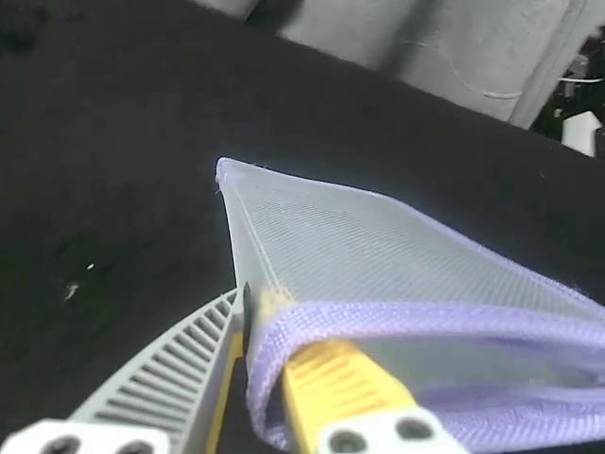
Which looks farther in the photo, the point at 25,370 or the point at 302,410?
the point at 25,370

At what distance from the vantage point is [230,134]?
386 millimetres

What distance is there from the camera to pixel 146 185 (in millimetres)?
348

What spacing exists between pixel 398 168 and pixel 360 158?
0.120 feet

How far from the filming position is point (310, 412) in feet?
0.26

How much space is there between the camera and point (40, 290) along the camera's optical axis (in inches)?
11.46

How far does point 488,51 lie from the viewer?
462mm

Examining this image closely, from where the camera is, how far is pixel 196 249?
1.079 feet

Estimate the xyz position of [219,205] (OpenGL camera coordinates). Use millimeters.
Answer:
(-68, 18, -349)

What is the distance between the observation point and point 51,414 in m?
0.25

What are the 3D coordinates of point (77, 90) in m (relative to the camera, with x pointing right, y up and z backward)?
(-0.201, 0.123, -0.382)

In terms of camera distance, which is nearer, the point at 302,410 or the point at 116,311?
the point at 302,410

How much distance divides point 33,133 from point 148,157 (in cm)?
9.5

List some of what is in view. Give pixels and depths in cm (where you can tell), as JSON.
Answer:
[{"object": "pouch", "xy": [398, 247]}, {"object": "grey curtain", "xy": [455, 47], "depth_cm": 47.1}]

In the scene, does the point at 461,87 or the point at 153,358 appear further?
the point at 461,87

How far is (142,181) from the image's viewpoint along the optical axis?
34.9cm

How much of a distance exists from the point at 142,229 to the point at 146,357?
0.25 metres

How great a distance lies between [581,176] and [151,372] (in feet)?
1.52
